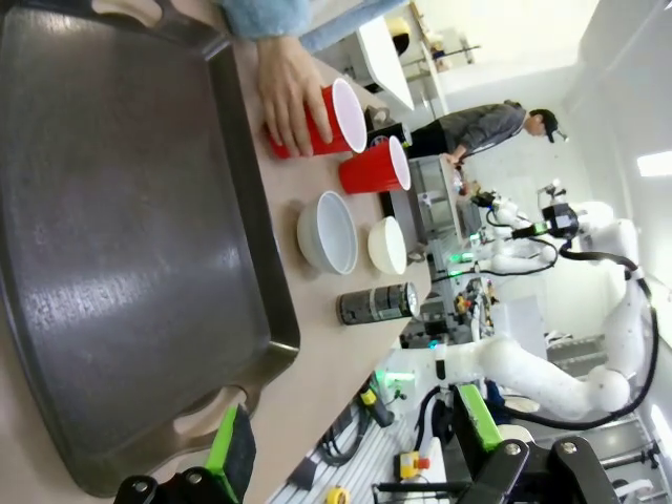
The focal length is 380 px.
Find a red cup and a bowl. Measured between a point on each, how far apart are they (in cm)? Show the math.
Red cup: pixel (379, 170), depth ≈ 57.7 cm
Bowl: pixel (316, 242), depth ≈ 45.6 cm
Offset across the image ≈ 15.0 cm
Depth offset = 57.7 - 45.6 = 12.1 cm
Distance = √(offset across the image² + depth offset²) = √(15.0² + 12.1²) = 19.3 cm
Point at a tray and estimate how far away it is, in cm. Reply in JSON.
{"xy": [145, 291], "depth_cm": 28.8}
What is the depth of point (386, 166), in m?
0.565
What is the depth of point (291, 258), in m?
0.474
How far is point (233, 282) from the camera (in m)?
0.386
